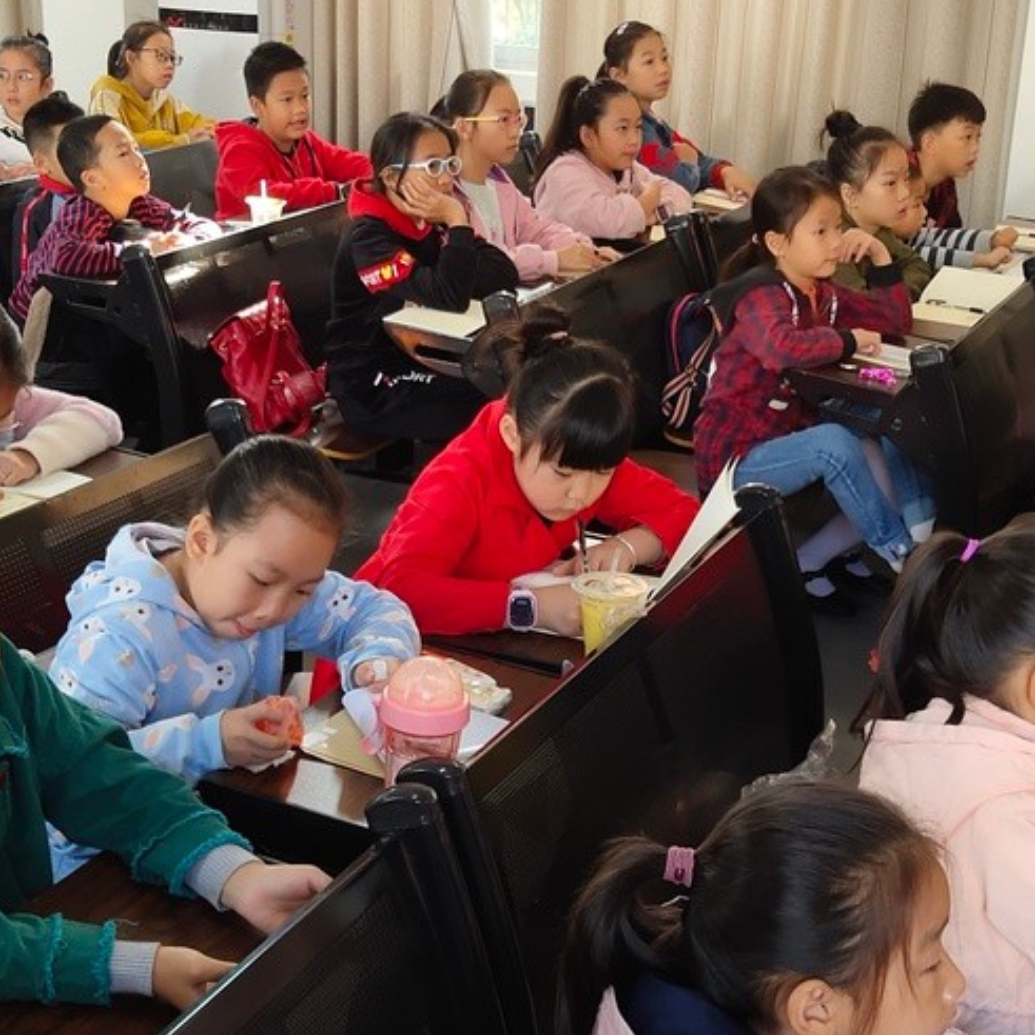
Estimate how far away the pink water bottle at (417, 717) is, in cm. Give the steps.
Edge pixels: (454, 662), (385, 779)
Actual size: about 13.8 cm
Apparent size = sqrt((454 - 385)^2 + (779 - 662)^2) = 136 px
Focal length: about 2190 px
Depth = focal length * actual size / apparent size = 2190 * 13.8 / 136 = 222.2 cm
